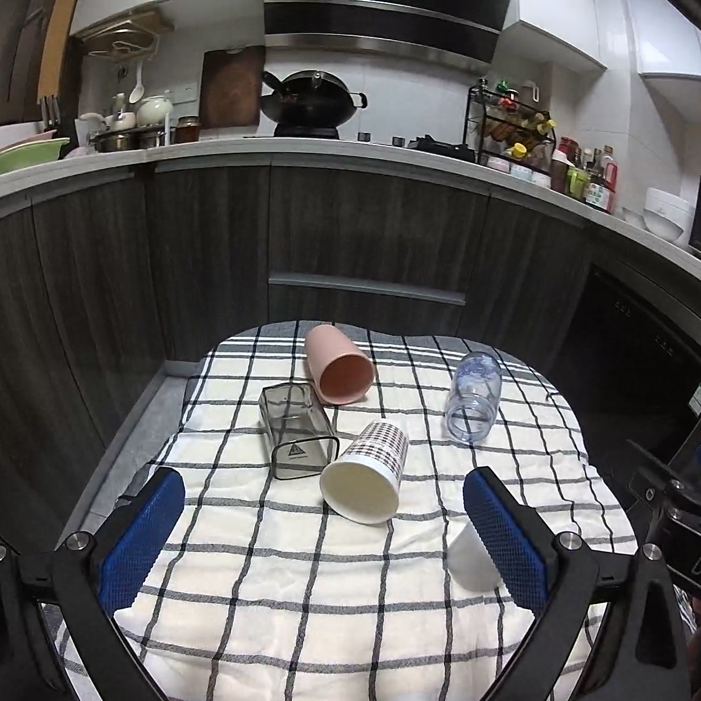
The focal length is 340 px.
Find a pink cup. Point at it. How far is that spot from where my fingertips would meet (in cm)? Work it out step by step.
Where the fingertips would meet: pixel (323, 462), depth ≈ 13.1 cm
Pink cup: pixel (341, 371), depth ≈ 45.2 cm
Ahead = object depth - fingertip depth = 45.2 - 13.1 = 32.1 cm
Right of the fingertips ≈ 2.4 cm
Down from the fingertips ≈ -3.8 cm
Total distance = √(ahead² + right² + down²) = √(32.1² + 2.4² + (-3.8)²) = 32.4 cm
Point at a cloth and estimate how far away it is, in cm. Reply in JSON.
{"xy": [271, 603], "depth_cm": 22.5}
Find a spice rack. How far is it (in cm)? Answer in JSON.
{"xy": [497, 119], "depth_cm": 88.3}
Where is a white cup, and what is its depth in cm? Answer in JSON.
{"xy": [362, 481], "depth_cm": 27.9}
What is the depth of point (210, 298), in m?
1.00
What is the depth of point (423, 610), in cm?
22.4
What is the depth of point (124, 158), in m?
0.62
